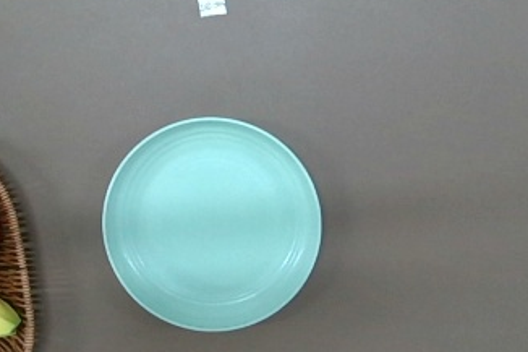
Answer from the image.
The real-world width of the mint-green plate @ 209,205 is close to 19.6 centimeters.
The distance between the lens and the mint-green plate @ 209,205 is 58.6 centimeters.
